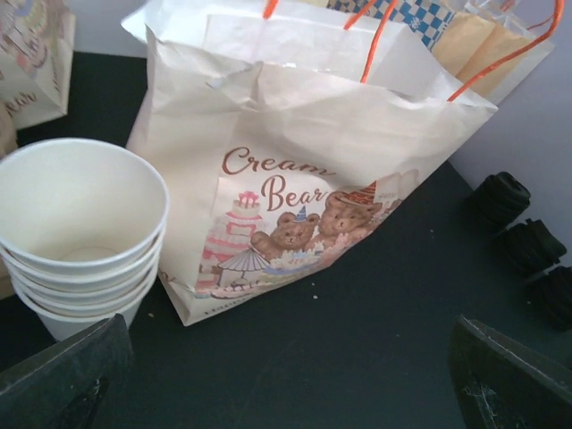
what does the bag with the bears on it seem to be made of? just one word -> paper
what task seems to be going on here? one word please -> packing
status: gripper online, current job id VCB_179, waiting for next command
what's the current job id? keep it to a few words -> job id VCB_179
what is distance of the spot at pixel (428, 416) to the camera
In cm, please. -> 39.0 centimetres
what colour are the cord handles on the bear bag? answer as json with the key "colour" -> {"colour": "orange"}
